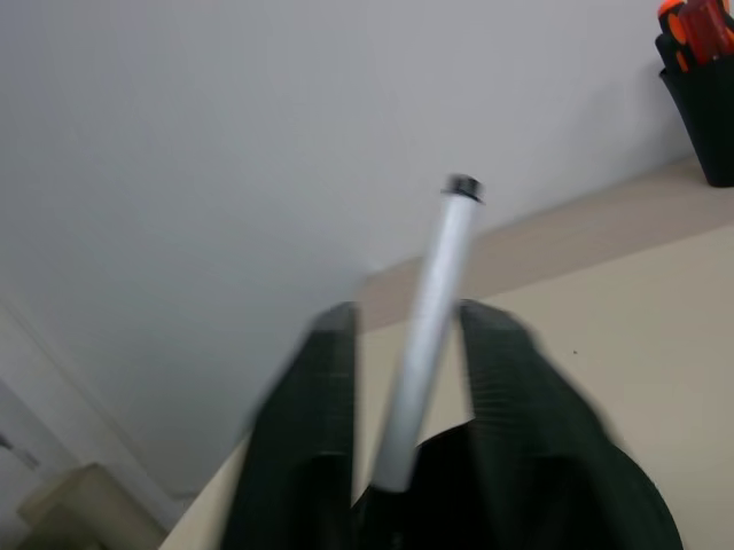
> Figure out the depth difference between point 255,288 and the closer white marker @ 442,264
75.5 cm
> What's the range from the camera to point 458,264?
10.6 cm
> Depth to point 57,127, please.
84.7 cm
